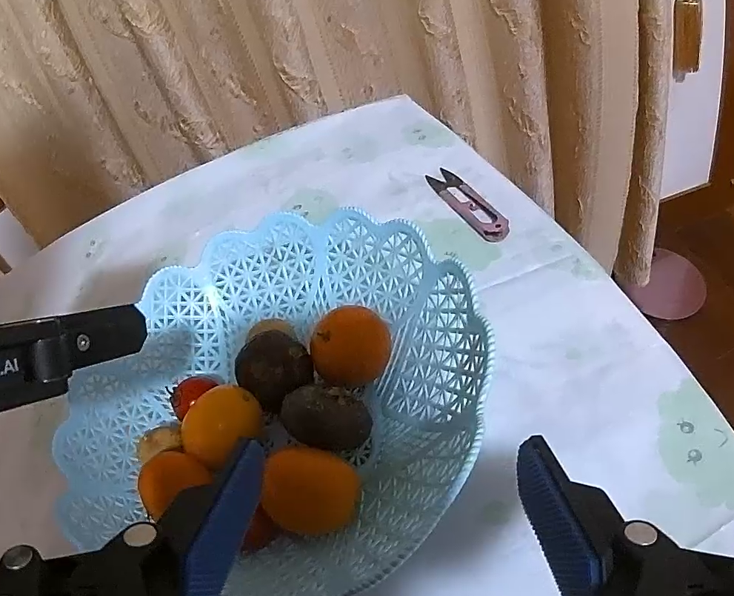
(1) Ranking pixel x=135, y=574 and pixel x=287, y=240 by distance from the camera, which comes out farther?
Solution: pixel x=287, y=240
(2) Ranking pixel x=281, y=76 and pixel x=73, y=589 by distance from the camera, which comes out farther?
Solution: pixel x=281, y=76
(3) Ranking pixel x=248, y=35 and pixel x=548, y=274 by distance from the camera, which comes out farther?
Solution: pixel x=248, y=35
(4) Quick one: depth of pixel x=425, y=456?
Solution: 17.1 cm
